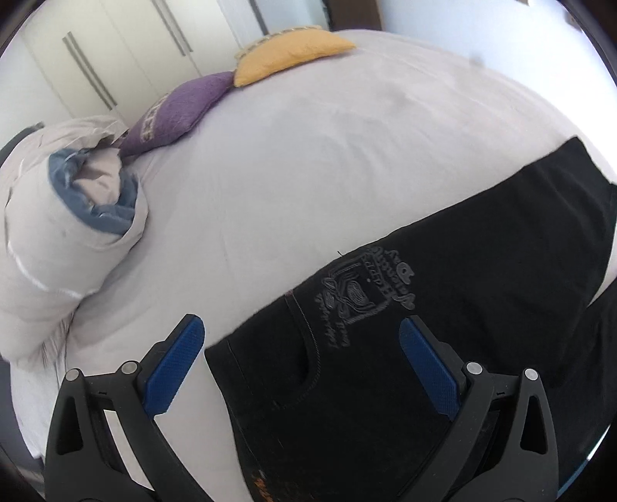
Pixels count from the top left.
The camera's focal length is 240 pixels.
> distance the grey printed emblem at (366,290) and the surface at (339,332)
Looks like 4.9 cm.
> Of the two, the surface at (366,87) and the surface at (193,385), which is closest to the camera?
Looks like the surface at (193,385).
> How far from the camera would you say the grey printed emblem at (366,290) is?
Depth: 22.3 cm.
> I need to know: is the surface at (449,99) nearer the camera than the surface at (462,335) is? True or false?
False.
